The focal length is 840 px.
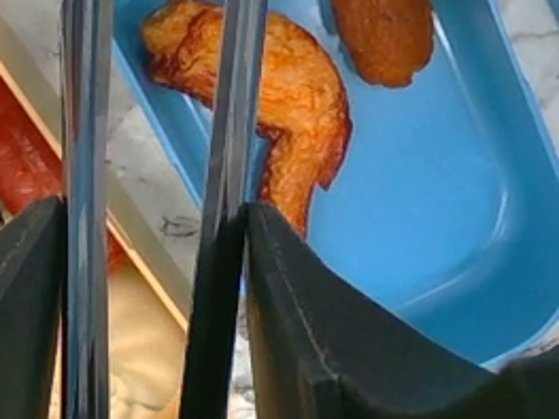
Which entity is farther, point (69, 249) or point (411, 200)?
point (411, 200)

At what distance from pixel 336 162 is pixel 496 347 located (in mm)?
78

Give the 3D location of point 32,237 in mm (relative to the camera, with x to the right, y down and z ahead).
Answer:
(-36, 4, 121)

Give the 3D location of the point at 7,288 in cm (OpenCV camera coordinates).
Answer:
(-3.3, 1.0, 10.0)

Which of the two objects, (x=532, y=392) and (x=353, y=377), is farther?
(x=353, y=377)

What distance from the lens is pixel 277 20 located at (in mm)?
248

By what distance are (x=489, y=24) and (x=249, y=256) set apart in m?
0.140

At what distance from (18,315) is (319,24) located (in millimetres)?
181

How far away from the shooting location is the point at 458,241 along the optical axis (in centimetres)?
30.2

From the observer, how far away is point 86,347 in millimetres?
137

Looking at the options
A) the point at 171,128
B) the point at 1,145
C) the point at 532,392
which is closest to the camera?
the point at 532,392

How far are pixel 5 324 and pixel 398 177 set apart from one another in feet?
0.681

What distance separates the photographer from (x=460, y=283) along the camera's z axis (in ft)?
1.001

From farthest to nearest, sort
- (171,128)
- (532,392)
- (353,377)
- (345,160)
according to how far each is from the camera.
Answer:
(345,160), (171,128), (353,377), (532,392)

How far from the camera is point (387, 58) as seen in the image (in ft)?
0.846

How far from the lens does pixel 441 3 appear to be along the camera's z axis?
10.32 inches

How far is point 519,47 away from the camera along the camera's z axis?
28.5cm

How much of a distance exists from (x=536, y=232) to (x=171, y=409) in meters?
0.141

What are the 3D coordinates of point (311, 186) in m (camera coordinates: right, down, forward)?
(0.010, -0.008, 0.267)

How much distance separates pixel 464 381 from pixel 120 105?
0.213m

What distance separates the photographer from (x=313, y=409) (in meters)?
0.069

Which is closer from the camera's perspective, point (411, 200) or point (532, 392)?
point (532, 392)

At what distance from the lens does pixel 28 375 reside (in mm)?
112
